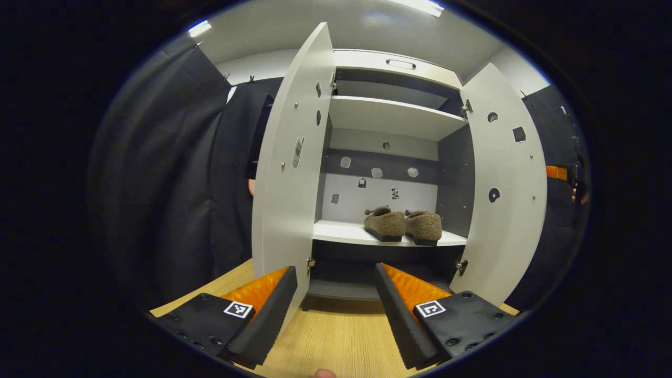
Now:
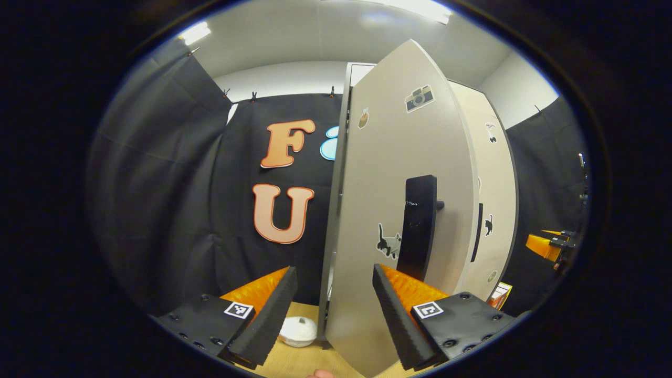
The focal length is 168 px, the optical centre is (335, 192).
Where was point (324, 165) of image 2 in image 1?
hidden
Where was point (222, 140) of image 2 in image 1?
[222, 117]
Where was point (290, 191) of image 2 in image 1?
hidden
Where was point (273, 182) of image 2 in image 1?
hidden
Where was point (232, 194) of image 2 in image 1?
[229, 164]
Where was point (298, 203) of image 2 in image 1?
hidden
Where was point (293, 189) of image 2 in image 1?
hidden
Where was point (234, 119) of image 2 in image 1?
[233, 99]
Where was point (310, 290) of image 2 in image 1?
hidden
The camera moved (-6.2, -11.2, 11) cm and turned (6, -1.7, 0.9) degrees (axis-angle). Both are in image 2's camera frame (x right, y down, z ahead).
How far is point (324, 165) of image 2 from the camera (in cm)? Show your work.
In image 1: hidden, so can't triangulate
Depth ≈ 90.8 cm
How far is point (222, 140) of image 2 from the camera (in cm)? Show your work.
In image 1: (222, 117)
Lens distortion: too large to triangulate
Depth ≈ 83.5 cm
